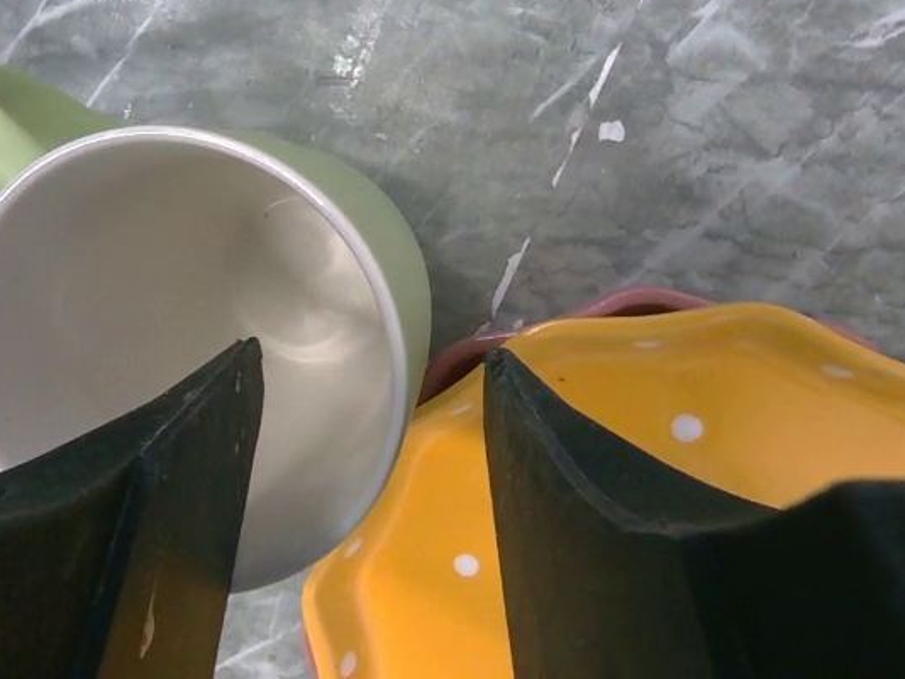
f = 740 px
> The orange dotted plates at x=751, y=405 stays put; if you carried the mug at x=175, y=290 there, would you move it right or left across the image?
a: right b: left
a
> Using the orange dotted plates at x=751, y=405 as the anchor, which vertical direction in the image is the mug at x=175, y=290? Select up or down.
a: up b: down
a
